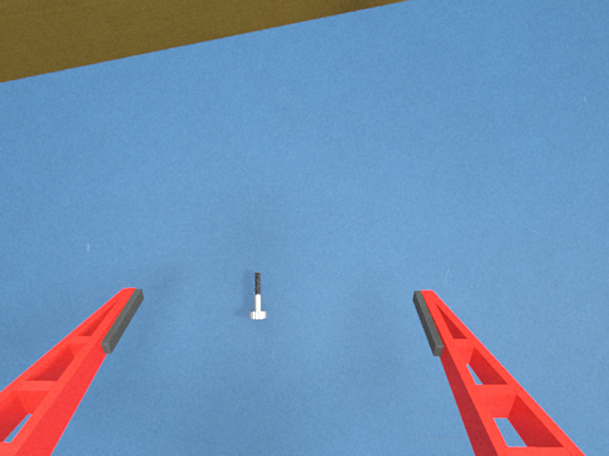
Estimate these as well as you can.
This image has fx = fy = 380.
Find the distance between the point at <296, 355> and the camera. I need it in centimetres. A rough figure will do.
21 centimetres
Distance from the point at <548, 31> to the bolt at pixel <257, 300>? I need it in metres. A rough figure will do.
0.28 metres
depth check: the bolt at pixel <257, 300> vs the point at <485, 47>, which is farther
the point at <485, 47>
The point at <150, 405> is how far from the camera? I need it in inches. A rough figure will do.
8 inches
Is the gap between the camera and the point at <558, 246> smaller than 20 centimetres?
no
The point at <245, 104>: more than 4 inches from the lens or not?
yes
